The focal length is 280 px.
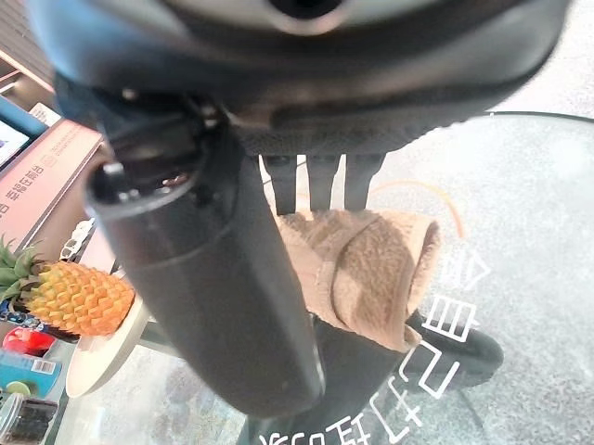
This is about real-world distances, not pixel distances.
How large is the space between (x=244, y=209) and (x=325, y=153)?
0.027 metres

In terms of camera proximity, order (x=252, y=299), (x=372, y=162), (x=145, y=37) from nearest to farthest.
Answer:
1. (x=145, y=37)
2. (x=252, y=299)
3. (x=372, y=162)

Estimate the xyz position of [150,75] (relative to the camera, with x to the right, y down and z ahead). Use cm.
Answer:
(-2.5, -2.7, 4.8)

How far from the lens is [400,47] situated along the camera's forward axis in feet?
0.147

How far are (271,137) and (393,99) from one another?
0.026 metres

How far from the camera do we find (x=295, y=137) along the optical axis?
2.47 inches

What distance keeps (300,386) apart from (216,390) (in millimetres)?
23

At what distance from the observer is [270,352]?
7.1 cm

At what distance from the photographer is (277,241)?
0.237ft

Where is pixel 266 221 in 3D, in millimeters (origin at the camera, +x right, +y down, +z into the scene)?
(-7, -3, 68)

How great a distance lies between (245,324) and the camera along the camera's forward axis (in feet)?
0.217

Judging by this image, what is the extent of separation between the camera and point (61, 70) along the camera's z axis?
0.048 m

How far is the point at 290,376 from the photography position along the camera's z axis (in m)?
0.077

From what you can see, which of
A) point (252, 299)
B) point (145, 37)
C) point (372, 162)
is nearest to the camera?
point (145, 37)

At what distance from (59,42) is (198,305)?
0.052 m

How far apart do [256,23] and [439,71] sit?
0.031 meters

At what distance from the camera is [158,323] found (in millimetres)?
65

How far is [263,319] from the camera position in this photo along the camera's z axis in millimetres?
68

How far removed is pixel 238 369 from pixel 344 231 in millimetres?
85

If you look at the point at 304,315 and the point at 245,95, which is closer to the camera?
the point at 245,95

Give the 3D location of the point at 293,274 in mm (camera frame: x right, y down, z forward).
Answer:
(-1, 12, 79)

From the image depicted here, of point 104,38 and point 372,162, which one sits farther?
point 372,162

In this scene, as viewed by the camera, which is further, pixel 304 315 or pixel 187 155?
pixel 304 315
